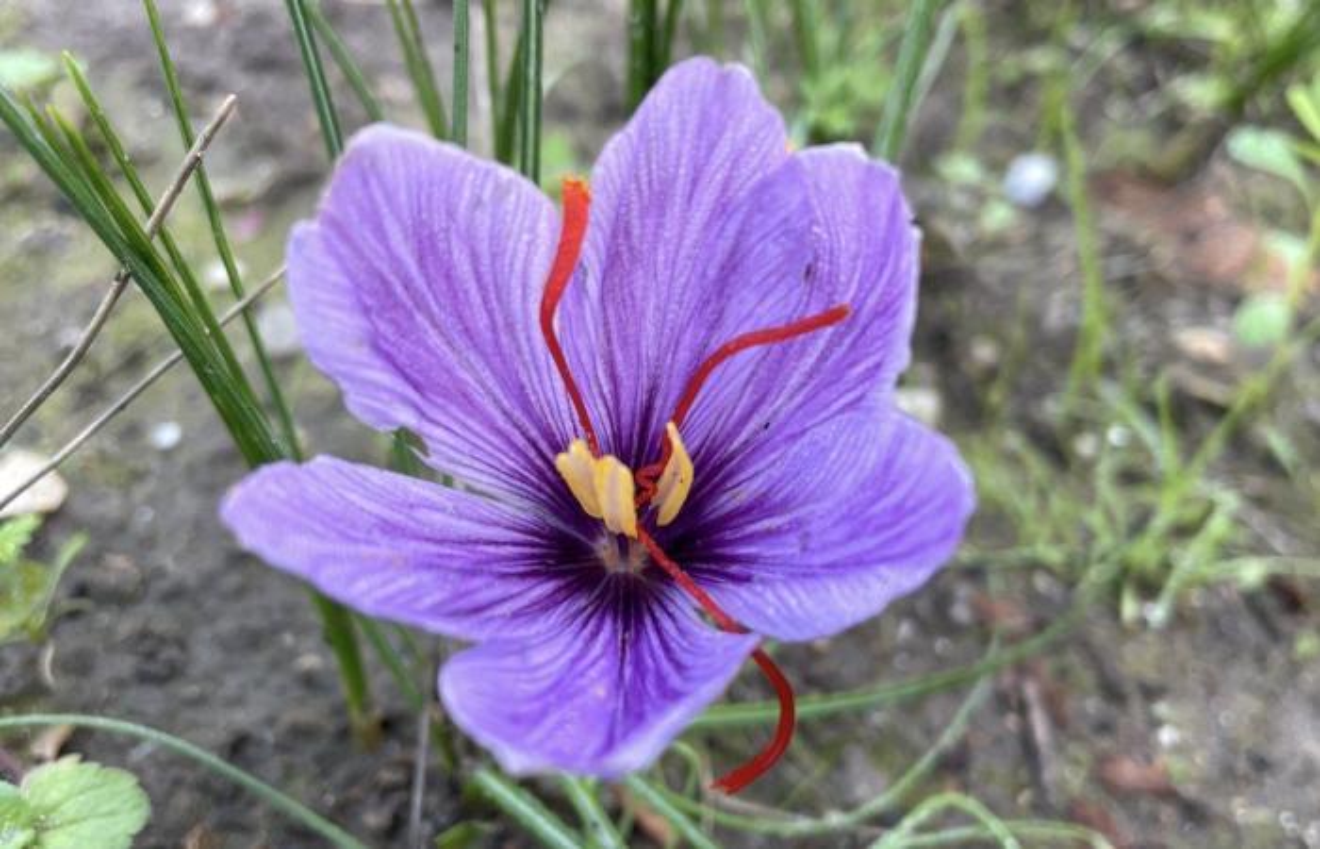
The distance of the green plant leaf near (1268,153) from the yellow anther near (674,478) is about 12.7 cm.
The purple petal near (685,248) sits 16.4 cm from the camera.
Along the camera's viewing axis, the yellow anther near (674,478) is 16.5 cm out.
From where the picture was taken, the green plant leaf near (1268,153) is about 25.2 cm away.
